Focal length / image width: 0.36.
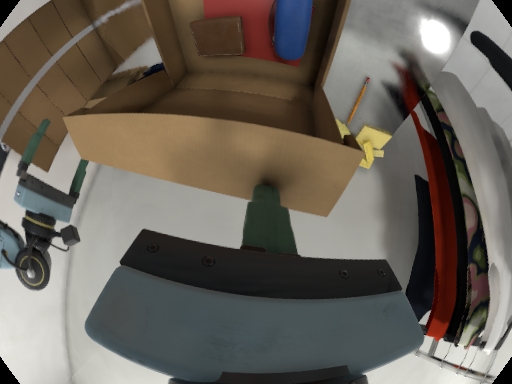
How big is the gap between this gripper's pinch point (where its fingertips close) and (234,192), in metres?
0.03

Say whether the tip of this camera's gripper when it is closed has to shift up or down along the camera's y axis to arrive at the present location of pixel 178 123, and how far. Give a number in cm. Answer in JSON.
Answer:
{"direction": "up", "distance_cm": 5.4}

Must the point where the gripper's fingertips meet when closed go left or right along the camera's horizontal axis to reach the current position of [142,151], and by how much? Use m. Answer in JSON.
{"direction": "left", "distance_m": 0.116}

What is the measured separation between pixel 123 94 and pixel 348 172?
0.35 meters

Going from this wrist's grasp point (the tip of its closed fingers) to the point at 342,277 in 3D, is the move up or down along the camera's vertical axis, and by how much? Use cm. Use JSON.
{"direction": "down", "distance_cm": 2.9}

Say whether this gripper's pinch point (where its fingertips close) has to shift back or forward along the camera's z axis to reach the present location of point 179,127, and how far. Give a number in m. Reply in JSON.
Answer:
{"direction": "back", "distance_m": 0.030}

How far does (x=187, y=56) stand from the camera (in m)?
0.35

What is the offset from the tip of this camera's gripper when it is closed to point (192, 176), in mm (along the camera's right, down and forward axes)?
(-65, -17, 8)

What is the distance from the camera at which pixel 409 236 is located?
20.12 inches

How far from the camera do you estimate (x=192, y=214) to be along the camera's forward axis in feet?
1.89

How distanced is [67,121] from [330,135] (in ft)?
1.08

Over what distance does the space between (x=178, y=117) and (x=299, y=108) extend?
0.28 metres

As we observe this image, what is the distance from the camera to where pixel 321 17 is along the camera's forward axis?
21.3 cm

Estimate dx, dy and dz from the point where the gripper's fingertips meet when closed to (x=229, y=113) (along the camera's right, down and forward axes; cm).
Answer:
(-5.1, -13.4, 13.1)

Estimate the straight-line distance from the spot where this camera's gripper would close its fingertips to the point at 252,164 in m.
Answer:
0.03

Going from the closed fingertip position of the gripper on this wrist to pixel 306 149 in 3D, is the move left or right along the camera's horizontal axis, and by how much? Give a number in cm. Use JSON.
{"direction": "right", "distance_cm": 2.6}

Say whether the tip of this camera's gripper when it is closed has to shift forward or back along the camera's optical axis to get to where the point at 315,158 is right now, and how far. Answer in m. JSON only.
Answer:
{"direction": "back", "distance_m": 0.033}

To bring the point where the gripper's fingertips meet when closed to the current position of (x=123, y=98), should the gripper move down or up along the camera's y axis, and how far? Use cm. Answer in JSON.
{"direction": "up", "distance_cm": 16.6}

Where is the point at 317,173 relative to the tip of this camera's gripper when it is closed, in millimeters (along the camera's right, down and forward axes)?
(38, -17, -24)

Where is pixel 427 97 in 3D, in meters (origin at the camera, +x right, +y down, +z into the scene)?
(0.590, -0.325, 0.370)
